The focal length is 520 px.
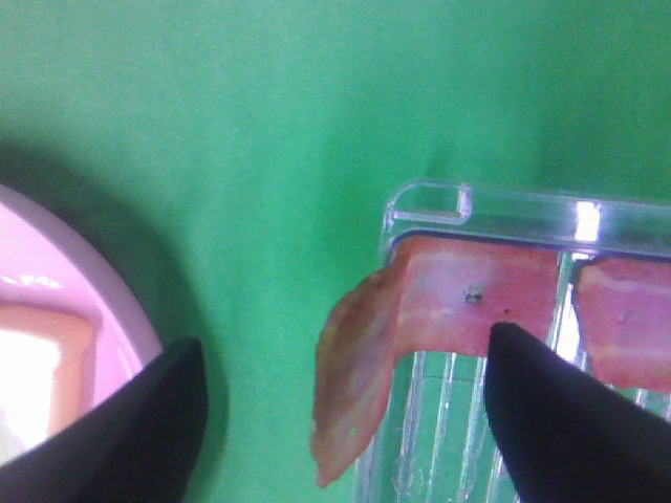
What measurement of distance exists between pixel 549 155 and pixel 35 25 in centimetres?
18.4

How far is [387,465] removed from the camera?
204mm

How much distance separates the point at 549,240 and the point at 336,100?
0.285 ft

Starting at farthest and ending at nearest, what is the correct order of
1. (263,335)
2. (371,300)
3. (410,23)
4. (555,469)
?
(263,335) > (410,23) > (371,300) > (555,469)

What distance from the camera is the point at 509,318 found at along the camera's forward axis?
18.4cm

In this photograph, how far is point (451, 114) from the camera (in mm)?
175

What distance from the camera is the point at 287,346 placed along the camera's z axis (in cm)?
20.0

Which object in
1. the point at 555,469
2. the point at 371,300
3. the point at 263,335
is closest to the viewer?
the point at 555,469

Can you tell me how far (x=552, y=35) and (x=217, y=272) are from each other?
0.459ft

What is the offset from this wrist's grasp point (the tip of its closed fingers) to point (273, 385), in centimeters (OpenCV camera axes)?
(-2.4, 2.8, 8.4)

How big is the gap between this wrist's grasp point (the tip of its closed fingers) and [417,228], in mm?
76

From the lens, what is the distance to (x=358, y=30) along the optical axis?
173mm

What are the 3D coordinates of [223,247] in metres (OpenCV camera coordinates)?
(-0.041, 0.006, 0.196)

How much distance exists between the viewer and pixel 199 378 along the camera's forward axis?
0.12m

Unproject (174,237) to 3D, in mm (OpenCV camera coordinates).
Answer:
(-60, 2, 197)

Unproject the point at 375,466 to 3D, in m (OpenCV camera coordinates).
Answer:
(0.016, 0.091, 0.205)

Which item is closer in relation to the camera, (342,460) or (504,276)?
(342,460)

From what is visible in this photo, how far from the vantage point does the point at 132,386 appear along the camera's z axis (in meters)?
0.09

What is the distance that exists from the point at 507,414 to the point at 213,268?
12.4 cm

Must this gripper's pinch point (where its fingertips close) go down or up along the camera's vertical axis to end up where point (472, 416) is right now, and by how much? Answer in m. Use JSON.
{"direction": "down", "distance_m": 0.037}

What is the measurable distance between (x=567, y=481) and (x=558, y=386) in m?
0.01

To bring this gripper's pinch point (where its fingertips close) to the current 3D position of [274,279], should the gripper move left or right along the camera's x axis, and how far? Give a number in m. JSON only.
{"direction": "left", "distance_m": 0.023}

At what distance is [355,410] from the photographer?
11.9 cm

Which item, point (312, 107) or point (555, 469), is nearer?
point (555, 469)

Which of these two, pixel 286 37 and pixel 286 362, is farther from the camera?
pixel 286 362

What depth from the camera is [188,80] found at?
0.605ft

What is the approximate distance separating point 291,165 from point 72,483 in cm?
13.3
